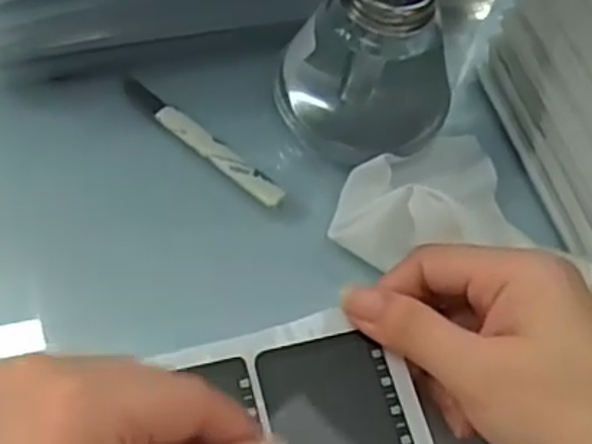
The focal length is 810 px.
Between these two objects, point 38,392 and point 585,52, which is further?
point 585,52

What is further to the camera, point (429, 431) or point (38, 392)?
point (429, 431)

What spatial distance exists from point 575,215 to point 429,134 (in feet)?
0.25

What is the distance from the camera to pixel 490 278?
304 millimetres

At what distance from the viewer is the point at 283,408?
12.15 inches

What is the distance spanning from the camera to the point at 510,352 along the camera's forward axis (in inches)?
11.29

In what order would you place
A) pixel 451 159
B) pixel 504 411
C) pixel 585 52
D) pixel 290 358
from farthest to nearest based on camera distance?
pixel 451 159 > pixel 585 52 > pixel 290 358 > pixel 504 411

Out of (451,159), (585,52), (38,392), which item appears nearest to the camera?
(38,392)

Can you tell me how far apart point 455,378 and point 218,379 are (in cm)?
8.7

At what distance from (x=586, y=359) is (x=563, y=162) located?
128 millimetres

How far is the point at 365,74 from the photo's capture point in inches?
15.47

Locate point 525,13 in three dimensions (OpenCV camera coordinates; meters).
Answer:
(0.106, -0.097, 0.393)

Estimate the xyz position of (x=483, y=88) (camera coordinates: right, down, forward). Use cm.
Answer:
(9.5, -6.9, 43.0)

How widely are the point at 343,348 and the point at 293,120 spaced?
0.416 feet

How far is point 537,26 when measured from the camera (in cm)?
38.4

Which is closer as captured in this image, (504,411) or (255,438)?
(255,438)

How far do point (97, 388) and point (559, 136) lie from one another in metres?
0.25

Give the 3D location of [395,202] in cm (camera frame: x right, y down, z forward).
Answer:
(4.2, -0.8, 35.5)

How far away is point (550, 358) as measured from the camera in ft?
0.93

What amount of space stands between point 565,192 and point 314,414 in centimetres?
16.2

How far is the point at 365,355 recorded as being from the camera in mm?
320

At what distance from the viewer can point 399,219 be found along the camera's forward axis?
1.169ft

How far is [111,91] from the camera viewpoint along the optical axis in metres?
0.41
